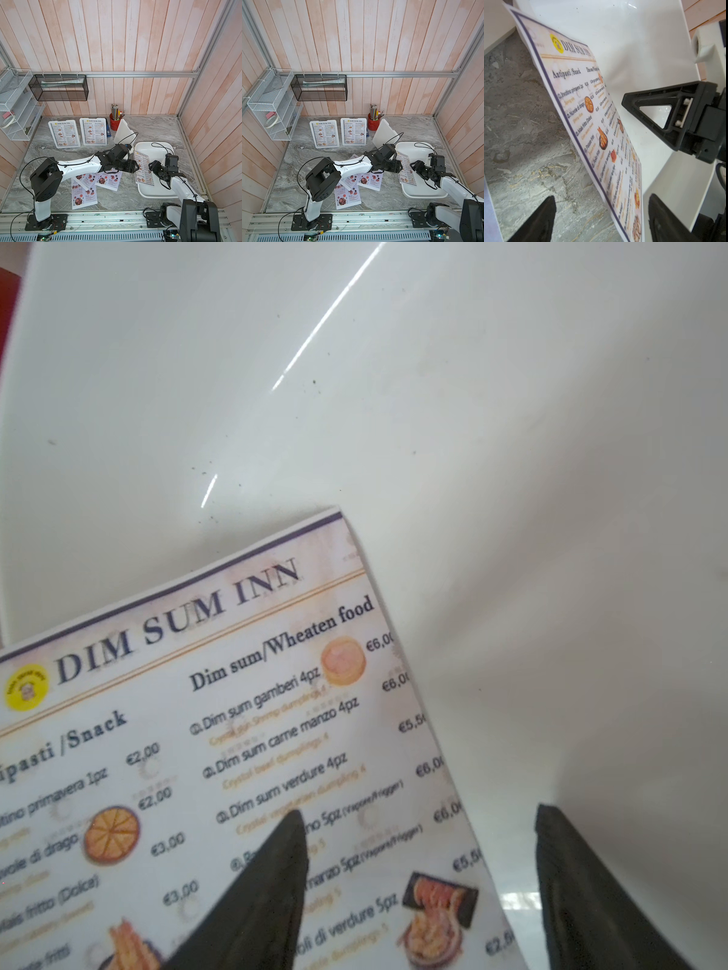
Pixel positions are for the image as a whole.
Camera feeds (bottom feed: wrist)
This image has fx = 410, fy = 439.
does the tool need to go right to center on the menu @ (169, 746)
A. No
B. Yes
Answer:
A. No
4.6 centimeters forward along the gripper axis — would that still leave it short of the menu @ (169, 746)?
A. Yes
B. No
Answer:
B. No
